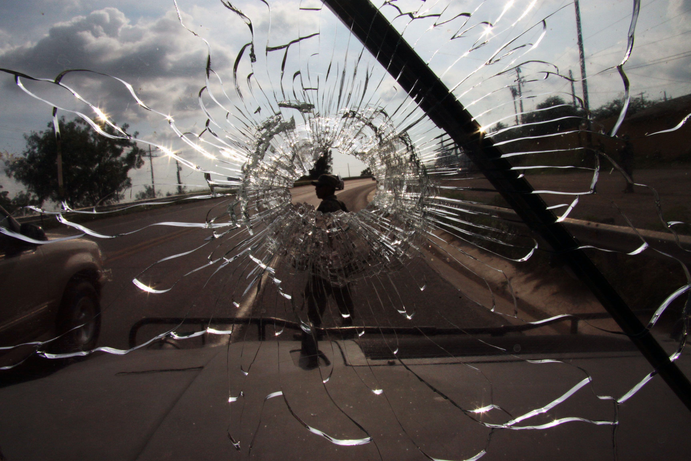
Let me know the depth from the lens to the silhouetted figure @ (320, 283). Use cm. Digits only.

396

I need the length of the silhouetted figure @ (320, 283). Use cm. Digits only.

175

